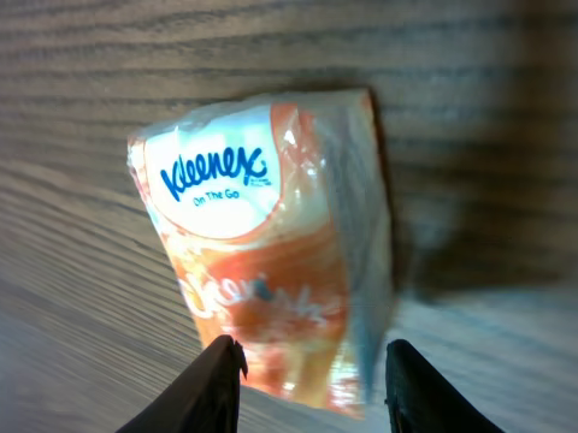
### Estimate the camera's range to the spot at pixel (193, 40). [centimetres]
~10.2 centimetres.

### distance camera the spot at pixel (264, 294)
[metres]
~0.087 metres.

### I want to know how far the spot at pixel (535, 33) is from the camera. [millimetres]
~68 millimetres.

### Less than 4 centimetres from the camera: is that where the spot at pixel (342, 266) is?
No.

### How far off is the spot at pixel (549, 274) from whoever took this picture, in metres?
~0.084 metres.

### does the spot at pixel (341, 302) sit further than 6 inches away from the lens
No.

